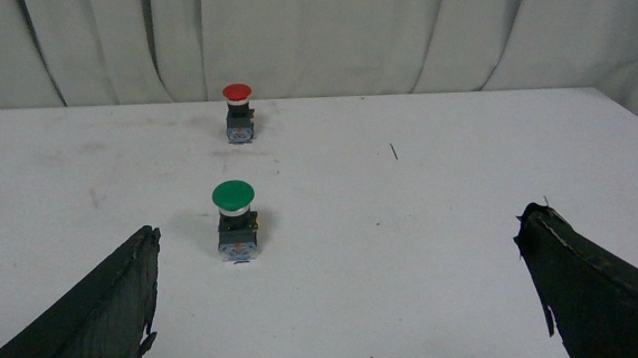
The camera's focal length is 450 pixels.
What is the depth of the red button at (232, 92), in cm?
59.5
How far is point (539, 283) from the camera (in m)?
0.097
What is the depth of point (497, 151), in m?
0.590
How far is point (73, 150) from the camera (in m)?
0.608
